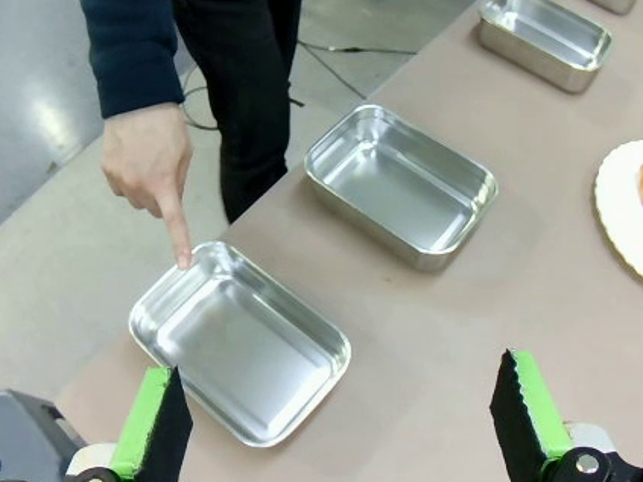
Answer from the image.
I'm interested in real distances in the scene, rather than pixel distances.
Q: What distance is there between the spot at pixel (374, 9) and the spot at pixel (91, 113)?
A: 121.1 cm
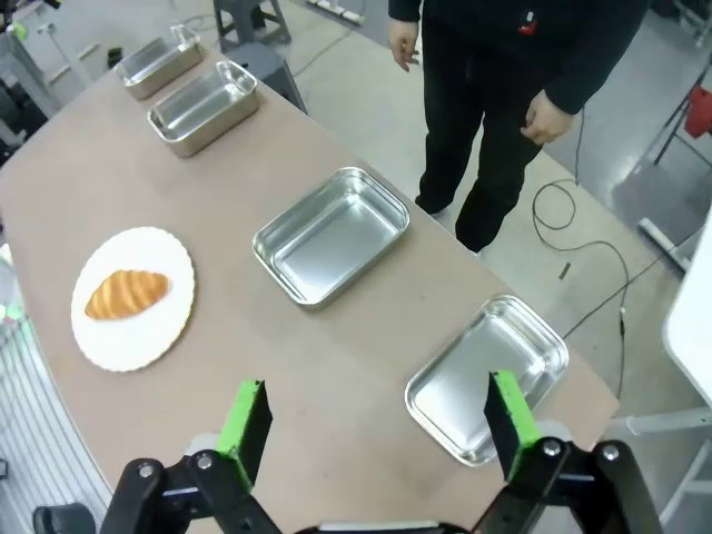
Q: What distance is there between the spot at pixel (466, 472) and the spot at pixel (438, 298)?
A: 22.3 cm
